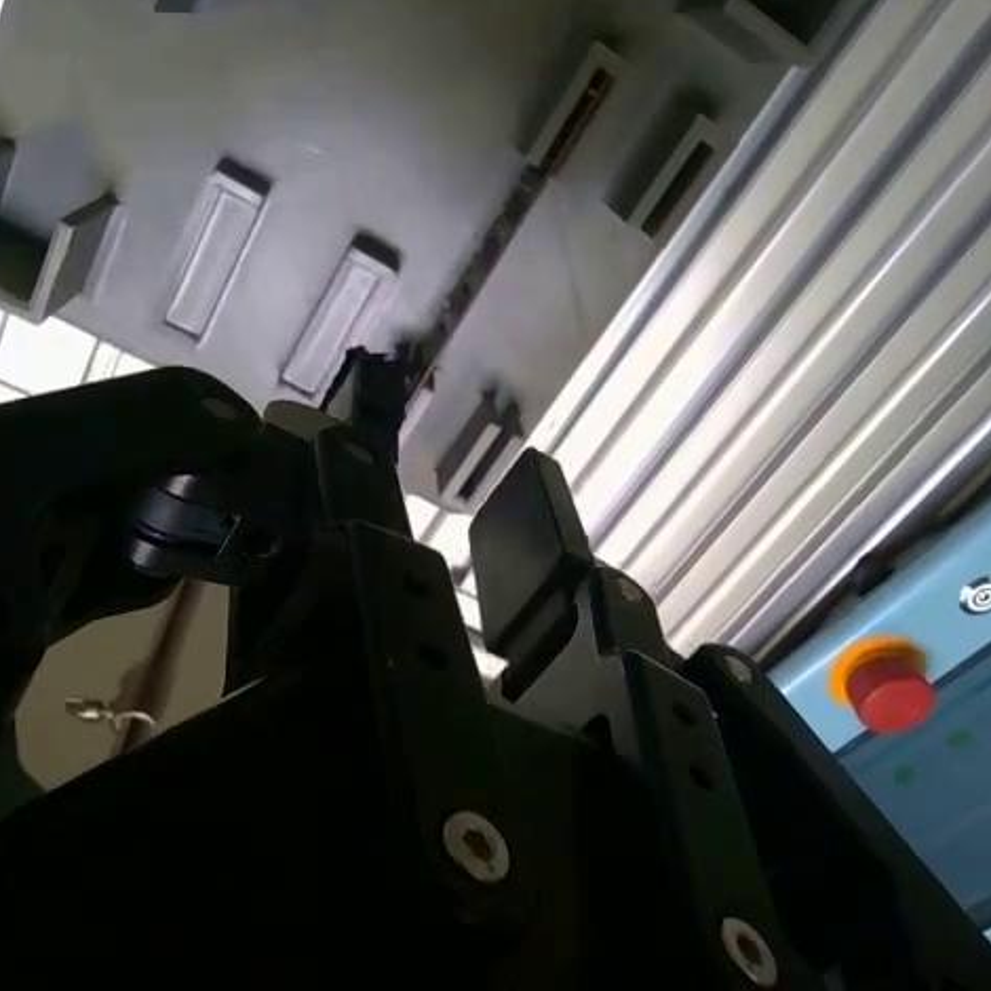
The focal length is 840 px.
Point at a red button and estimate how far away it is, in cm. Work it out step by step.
Position in the image: (890, 694)
Edge pixels: (874, 660), (908, 728)
Span in the image = sqrt((908 - 874)**2 + (728 - 660)**2) = 76 px
True span ~ 2.9 cm
Distance = focal length * true span / span in the image = 840 * 2.9 / 76 = 32.1 cm
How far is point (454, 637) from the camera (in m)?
0.09
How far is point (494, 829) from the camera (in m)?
0.07
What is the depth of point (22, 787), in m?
0.07
